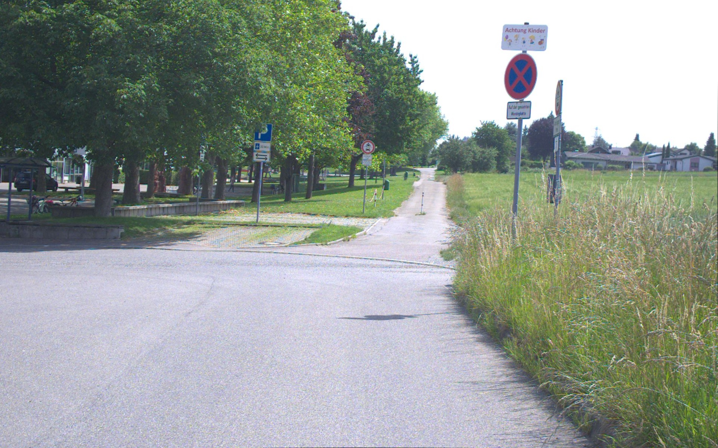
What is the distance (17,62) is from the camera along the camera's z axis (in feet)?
117

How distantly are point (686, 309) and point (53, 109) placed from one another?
3110 centimetres

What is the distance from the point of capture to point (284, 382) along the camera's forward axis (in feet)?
33.8

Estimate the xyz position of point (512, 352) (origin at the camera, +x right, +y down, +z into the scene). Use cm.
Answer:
(144, 123, 1188)

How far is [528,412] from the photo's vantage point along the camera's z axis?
8958 millimetres

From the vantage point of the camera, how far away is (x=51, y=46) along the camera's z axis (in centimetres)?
3615

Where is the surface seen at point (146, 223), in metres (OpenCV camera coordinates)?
(-6.56, 0.12, 40.04)

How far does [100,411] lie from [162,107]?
91.8 feet

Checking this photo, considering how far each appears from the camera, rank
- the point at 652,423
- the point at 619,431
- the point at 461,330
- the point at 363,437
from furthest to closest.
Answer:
the point at 461,330 > the point at 363,437 > the point at 619,431 > the point at 652,423

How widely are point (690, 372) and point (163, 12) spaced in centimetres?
3194

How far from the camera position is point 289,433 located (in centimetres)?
814

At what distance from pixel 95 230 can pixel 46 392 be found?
28.9 meters

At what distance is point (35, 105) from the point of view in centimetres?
3657

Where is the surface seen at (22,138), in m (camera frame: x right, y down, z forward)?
(-11.11, -2.67, 42.58)

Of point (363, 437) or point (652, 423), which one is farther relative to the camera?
point (363, 437)

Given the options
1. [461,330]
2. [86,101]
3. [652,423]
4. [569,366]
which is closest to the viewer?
[652,423]

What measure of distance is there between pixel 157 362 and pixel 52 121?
26.0m

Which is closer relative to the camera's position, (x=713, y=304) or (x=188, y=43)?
(x=713, y=304)

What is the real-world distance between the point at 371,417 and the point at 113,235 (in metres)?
30.4

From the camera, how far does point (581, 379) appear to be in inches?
332

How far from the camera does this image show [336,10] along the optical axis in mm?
63313

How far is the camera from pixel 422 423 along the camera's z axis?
27.8ft

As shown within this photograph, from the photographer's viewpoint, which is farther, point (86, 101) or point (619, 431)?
point (86, 101)
